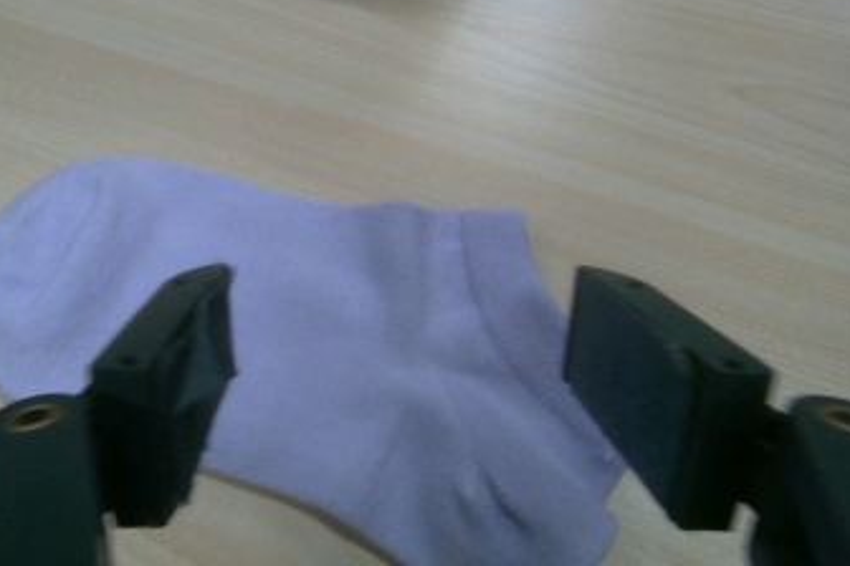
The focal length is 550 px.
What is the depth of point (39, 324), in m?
0.162
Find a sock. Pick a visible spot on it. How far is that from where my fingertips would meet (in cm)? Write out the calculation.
Where the fingertips would meet: at (391, 294), depth ~ 11.2 cm
Sock: at (403, 418), depth ~ 14.3 cm
Forward = object depth - fingertip depth = 14.3 - 11.2 = 3.1 cm
Right of the fingertips ~ 0.6 cm
Down from the fingertips ~ 3.4 cm
Distance = sqrt(forward**2 + right**2 + down**2) = sqrt(3.1**2 + 0.6**2 + 3.4**2) = 4.6 cm
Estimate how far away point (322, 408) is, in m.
0.146
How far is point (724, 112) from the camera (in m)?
0.185
